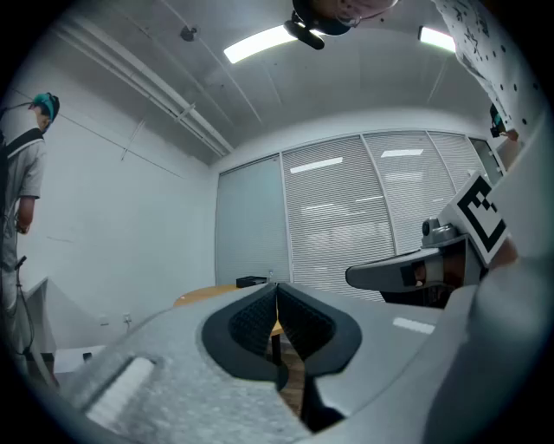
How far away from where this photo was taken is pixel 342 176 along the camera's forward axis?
4.563 ft

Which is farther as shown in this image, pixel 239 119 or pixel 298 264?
pixel 239 119

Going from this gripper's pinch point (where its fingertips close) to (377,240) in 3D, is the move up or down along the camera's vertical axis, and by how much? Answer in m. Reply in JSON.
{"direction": "down", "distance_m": 0.169}

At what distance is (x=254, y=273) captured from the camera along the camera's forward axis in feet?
4.90

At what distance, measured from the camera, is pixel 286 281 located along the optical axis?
1.35 meters

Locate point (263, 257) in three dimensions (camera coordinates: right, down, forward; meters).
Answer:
(-0.159, 0.463, 1.498)

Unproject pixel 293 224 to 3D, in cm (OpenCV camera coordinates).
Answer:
(19.2, 6.0, 146.8)

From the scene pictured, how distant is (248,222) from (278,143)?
1257mm

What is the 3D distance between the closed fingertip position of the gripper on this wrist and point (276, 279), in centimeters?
142.5

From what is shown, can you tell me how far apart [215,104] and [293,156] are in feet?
5.11

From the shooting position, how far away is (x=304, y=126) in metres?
1.74

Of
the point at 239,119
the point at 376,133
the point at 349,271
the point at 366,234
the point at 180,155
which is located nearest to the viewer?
the point at 349,271

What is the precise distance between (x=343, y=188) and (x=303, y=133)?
3.401 ft

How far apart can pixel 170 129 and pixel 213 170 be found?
1.02 meters

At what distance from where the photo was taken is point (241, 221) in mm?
1723

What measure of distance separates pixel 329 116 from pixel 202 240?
2.75 meters

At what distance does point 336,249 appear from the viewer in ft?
4.12

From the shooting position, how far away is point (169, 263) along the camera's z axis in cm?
126.7

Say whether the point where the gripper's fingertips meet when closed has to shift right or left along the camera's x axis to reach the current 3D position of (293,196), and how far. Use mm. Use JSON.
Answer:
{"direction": "right", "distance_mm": 195}

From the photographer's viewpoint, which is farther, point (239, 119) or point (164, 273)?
point (239, 119)

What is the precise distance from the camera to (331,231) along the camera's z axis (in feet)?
4.31

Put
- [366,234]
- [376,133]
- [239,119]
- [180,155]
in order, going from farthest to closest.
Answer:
[239,119], [180,155], [376,133], [366,234]

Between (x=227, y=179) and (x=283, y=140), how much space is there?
1.09m

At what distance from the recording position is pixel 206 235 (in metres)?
1.85

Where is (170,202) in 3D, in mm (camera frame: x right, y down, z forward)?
(-1404, -218, 1440)

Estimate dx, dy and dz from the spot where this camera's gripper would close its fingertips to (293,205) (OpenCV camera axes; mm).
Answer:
(180, -206, 1407)

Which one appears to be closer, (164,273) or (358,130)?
(164,273)
